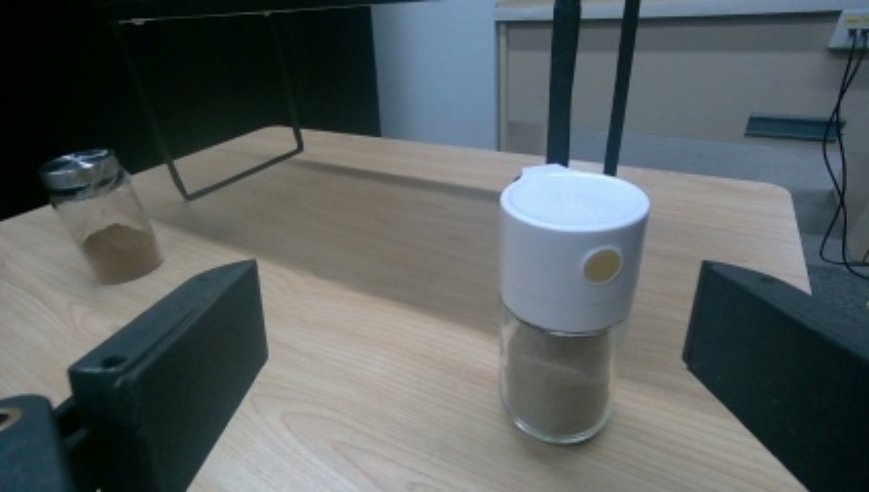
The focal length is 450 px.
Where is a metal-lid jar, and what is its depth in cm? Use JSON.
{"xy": [101, 216], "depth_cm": 46.2}
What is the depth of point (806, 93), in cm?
139.3
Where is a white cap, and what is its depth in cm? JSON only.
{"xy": [568, 316], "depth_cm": 22.1}
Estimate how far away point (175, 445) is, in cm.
6.3
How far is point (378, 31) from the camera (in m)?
2.086
